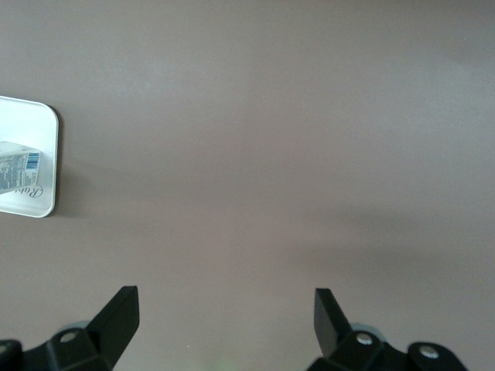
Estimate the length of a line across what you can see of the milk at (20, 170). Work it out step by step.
Real span ≈ 7.8 cm
Edge pixels: (20, 145), (20, 188)
Apparent span = 188 − 145 = 43 px
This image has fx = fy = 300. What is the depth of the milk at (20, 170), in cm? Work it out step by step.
Distance from the camera = focal length × real span ÷ apparent span = 300 × 7.8 ÷ 43 = 54.4 cm
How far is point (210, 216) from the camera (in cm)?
57.8
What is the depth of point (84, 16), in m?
0.519
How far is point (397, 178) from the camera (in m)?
0.549
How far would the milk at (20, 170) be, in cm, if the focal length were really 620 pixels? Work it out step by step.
Distance from the camera = focal length × real span ÷ apparent span = 620 × 7.8 ÷ 43 = 112.5 cm
